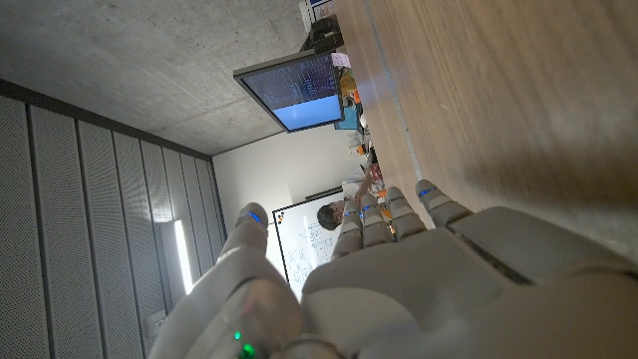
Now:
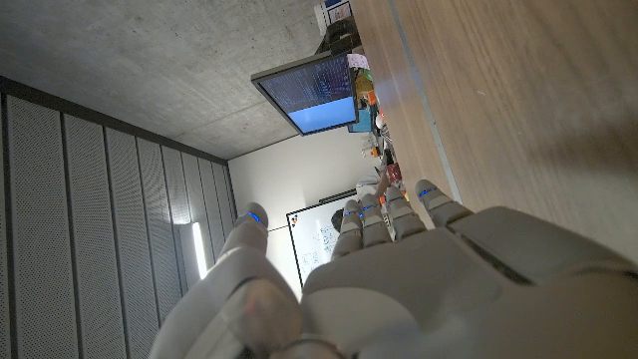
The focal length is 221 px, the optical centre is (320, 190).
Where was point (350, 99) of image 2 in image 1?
[335, 97]
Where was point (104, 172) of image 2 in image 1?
[76, 167]
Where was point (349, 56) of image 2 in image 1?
[333, 55]
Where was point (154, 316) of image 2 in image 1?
[133, 318]
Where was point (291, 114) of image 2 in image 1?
[276, 111]
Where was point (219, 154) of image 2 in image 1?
[203, 149]
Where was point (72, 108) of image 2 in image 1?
[39, 99]
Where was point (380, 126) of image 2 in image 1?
[364, 125]
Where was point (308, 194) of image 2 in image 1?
[295, 192]
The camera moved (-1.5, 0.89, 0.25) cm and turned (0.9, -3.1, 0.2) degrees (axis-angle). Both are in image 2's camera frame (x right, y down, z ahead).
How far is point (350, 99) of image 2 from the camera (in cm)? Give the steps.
Match in image 1: (335, 97)
Lens distortion: small, but non-square pixels can throw off triangulation
Depth ≈ 107.6 cm
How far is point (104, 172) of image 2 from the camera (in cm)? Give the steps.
Match in image 1: (76, 167)
Lens distortion: small
With the camera's turn undone = (76, 167) rotated by (-0.9, 3.1, -0.2) degrees = (101, 172)
Parallax in x = 101 - 104 = -3 px, too small to triangulate
Depth ≈ 134.7 cm
